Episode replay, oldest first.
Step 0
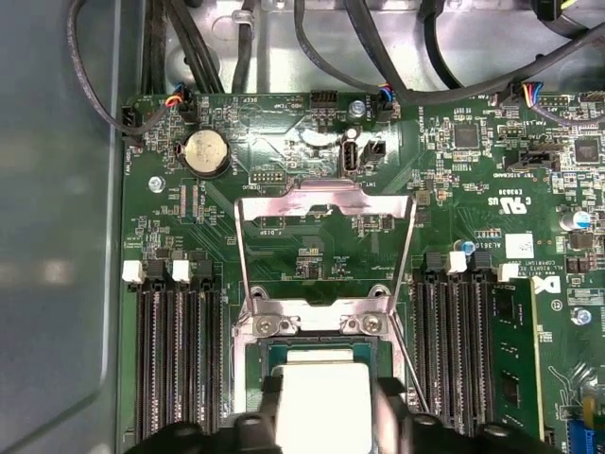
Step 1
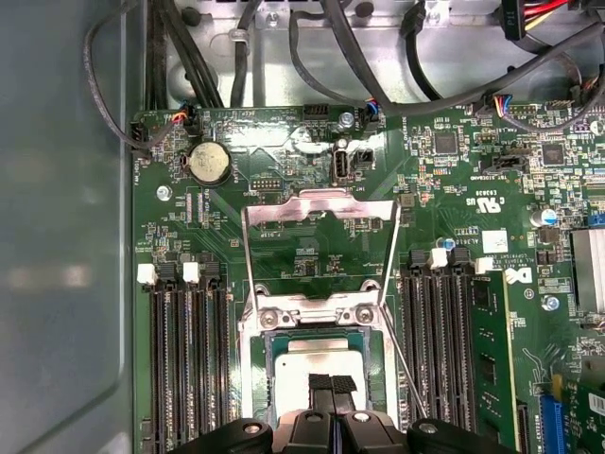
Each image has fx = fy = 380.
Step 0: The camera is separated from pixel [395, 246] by 6.8 inches.
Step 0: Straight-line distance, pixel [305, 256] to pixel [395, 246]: 1.6 inches.
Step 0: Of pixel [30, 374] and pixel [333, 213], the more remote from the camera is pixel [333, 213].
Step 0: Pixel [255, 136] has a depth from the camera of 7.0 inches.
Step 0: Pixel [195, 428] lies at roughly 3.8 inches from the camera.
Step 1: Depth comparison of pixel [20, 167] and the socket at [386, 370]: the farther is the socket at [386, 370].
